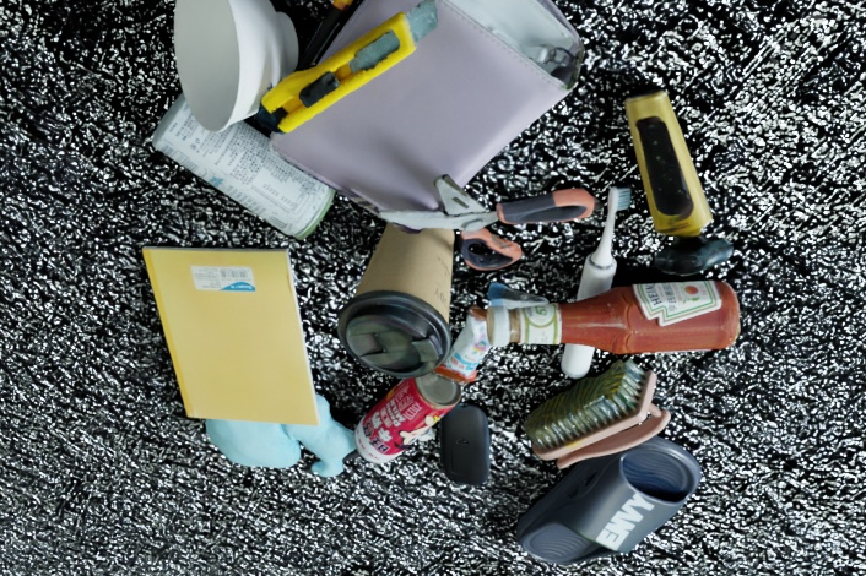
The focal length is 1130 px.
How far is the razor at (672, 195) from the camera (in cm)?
85.5
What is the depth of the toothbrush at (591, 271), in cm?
96.7
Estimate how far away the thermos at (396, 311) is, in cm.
93.0
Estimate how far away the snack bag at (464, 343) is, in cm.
105.1
